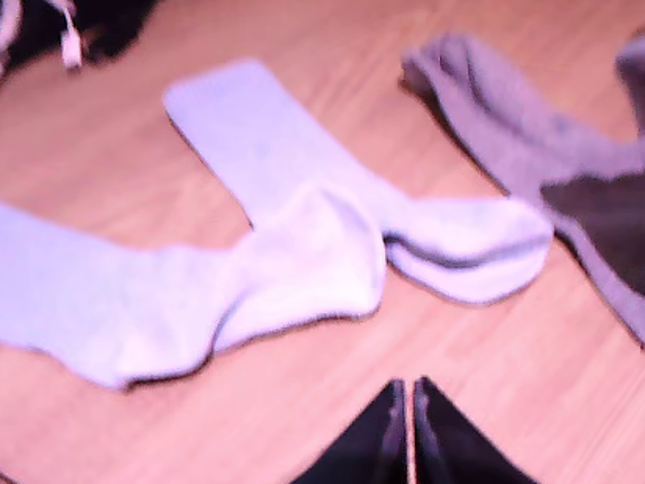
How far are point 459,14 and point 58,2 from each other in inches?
10.79

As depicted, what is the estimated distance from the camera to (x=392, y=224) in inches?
13.18

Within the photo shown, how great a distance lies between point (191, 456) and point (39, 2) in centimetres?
34.7

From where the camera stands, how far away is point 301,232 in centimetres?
33.1

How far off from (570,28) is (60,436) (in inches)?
15.82

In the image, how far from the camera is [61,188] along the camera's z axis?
1.355 feet

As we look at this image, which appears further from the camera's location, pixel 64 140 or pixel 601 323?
pixel 64 140

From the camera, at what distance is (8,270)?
1.224ft

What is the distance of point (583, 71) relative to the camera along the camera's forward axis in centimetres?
45.3

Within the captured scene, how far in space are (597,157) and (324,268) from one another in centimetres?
17.3

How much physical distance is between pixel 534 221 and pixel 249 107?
0.618 feet

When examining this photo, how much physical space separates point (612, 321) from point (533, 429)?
7.3 cm

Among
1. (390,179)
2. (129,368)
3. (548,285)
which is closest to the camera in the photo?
(129,368)

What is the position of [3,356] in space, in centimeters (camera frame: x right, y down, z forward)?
(-14.8, 5.4, 34.8)

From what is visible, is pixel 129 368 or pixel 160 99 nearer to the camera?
pixel 129 368

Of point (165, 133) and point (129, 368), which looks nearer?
point (129, 368)

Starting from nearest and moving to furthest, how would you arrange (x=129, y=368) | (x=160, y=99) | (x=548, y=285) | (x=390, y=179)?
(x=129, y=368)
(x=548, y=285)
(x=390, y=179)
(x=160, y=99)

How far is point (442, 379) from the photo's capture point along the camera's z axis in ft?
1.062

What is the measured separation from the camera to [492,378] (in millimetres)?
322

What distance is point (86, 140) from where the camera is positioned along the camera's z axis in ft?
1.435

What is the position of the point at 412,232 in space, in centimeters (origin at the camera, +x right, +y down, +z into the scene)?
(4.3, -0.4, 33.2)

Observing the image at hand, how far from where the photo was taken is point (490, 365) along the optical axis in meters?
0.326

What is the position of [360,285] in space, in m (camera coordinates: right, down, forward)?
(0.018, 0.021, 0.331)
